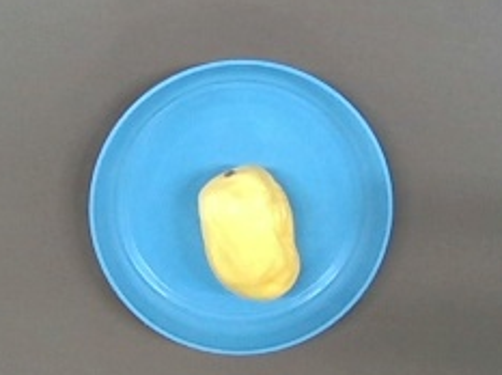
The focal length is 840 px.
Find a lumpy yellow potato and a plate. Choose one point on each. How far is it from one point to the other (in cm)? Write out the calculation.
Lumpy yellow potato: pixel (244, 201), depth ≈ 51.9 cm
Plate: pixel (218, 115), depth ≈ 54.5 cm
Difference across the image ≈ 5.8 cm
Depth difference = 54.5 - 51.9 = 2.6 cm
Total distance = √(difference across the image² + depth difference²) = √(5.8² + 2.6²) = 6.4 cm
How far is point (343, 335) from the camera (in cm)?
58.3
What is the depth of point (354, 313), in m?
0.579
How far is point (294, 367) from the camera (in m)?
0.586
